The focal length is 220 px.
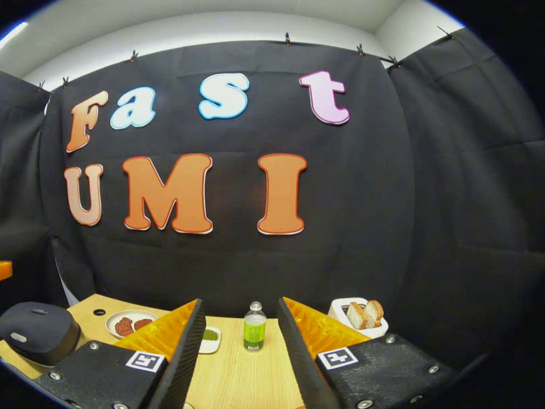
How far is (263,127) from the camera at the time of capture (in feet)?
2.365

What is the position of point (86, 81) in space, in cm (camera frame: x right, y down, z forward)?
(-93.7, -77.1, 61.3)

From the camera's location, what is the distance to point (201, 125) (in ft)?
2.319

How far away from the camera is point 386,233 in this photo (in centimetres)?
75.6

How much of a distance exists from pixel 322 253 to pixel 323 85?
0.752m

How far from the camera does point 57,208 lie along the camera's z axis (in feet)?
2.106

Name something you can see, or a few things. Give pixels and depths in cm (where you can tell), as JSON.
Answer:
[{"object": "cooker", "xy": [36, 332]}, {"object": "green bottle", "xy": [253, 327], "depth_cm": 48.1}, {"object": "wooden table", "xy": [237, 375]}]

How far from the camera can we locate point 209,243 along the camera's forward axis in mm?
727

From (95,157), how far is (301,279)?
3.415 feet

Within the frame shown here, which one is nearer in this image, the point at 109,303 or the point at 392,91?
the point at 109,303

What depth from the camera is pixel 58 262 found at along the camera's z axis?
2.045 feet

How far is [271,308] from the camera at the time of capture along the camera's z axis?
74.7 cm

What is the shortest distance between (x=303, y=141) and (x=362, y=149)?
23.8 centimetres

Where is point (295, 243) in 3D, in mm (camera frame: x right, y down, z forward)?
(82, 153, 740)

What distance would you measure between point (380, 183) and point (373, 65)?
68.8 centimetres

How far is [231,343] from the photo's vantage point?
0.538 meters
